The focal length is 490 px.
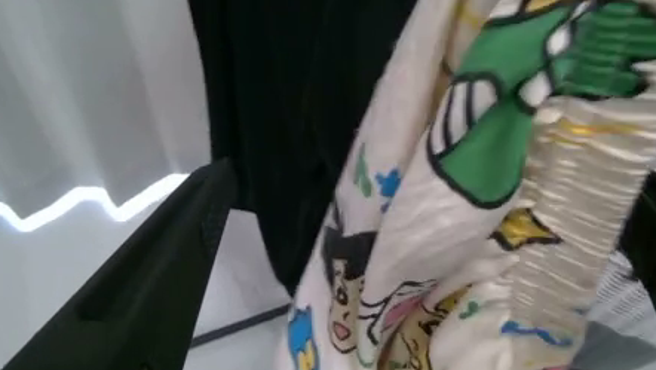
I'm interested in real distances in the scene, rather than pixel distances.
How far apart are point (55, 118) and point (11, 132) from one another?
0.083 meters

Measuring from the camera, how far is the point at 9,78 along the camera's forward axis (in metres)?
0.917

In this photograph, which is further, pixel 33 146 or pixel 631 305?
pixel 33 146

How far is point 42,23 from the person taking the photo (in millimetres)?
865

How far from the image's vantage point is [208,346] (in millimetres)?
967

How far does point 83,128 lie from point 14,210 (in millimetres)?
256

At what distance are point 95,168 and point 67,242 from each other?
17.3cm

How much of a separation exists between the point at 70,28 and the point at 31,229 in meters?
0.478

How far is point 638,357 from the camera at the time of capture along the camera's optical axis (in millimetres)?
724

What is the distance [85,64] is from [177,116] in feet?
0.670

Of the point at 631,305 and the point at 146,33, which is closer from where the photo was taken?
the point at 631,305

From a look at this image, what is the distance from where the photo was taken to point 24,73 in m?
0.919

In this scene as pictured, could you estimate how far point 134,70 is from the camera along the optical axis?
0.979 m

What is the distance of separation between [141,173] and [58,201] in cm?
18.1

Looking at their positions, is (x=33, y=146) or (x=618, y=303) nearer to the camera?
(x=618, y=303)

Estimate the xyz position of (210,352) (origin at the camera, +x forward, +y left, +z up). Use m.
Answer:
(0.958, 0.224, -0.326)

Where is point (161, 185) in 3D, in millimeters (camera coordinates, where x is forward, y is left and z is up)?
(1183, 388, -1)

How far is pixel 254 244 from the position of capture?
114.4 centimetres

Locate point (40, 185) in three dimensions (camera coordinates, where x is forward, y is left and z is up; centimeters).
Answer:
(108.5, 60.2, -0.1)

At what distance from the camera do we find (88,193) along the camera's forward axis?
1135mm

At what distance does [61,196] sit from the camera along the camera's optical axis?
1.120 metres
